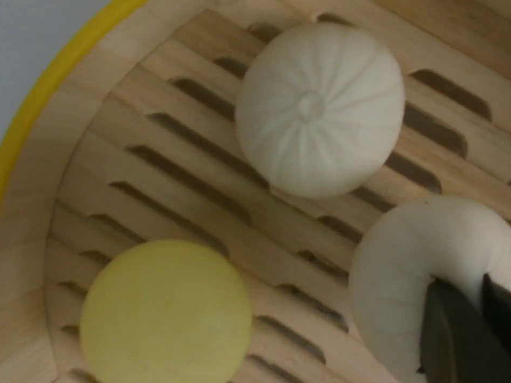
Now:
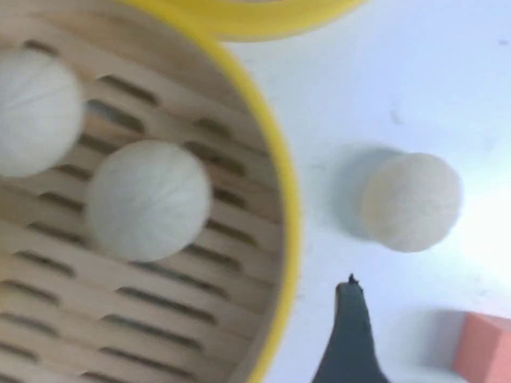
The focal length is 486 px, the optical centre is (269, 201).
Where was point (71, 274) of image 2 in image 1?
[342, 325]
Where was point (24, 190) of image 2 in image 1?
[302, 210]
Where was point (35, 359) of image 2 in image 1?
out of view
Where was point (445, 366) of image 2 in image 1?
out of view
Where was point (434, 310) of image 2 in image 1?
out of view
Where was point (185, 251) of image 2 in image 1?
hidden
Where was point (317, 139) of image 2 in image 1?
out of view
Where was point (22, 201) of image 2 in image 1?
[297, 224]
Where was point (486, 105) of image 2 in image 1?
out of view
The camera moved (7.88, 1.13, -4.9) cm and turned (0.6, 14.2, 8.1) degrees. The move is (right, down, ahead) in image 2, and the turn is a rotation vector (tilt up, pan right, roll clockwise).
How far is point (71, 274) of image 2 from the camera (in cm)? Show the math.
Same point in image 1: (342, 325)
Lens distortion: small
With the camera's turn undone = (342, 325) rotated by (-0.6, -14.2, -8.1) degrees = (238, 326)
Disparity in x = 238 − 71 = 167 px
Pixels from centre = 238 − 269 = -31 px
Depth = (focal length × move right − pixels from centre × move ahead) ÷ disparity = (486 × 7.88 − (-31) × (-4.9)) ÷ 167 = (3829.68 − 151.9) ÷ 167 = 3677.78 ÷ 167 = 22.0 cm
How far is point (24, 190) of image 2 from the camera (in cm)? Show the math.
Same point in image 1: (302, 210)
Lens distortion: small
With the camera's turn undone = (302, 210) rotated by (-0.6, -14.2, -8.1) degrees = (182, 219)
Disparity in x = 182 − 24 = 158 px
Pixels from centre = 182 − 269 = -87 px
Depth = (focal length × move right − pixels from centre × move ahead) ÷ disparity = (486 × 7.88 − (-87) × (-4.9)) ÷ 158 = (3829.68 − 426.3) ÷ 158 = 3403.38 ÷ 158 = 21.5 cm
